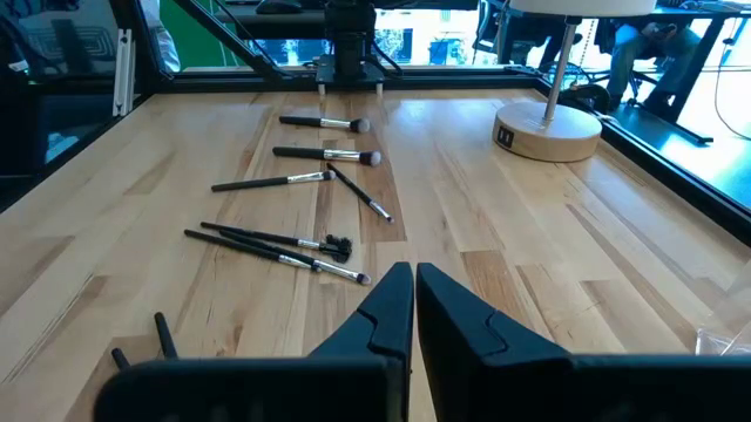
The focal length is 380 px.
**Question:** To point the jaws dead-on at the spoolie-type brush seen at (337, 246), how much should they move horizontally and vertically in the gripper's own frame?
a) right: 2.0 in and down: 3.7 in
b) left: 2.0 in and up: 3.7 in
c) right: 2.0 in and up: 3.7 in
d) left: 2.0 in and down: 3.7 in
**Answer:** d

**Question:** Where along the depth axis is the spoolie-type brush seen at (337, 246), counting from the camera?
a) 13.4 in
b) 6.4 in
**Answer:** a

